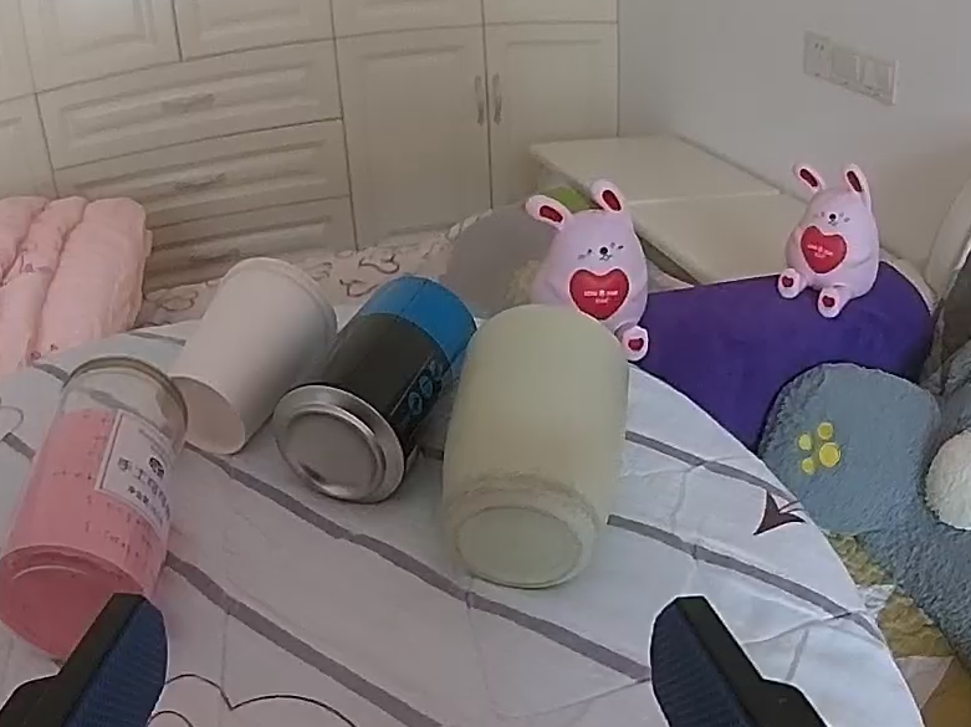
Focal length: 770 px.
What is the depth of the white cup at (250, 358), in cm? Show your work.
True span ≈ 10.9 cm
Edges: (200, 447), (301, 271)
Span in the image = √((301 − 200)² + (447 − 271)²) = 203 px
Depth = focal length × true span / span in the image = 770 × 10.9 / 203 = 41.3 cm
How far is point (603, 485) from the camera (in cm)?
28.2
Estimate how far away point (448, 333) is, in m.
0.38
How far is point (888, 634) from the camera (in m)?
0.61
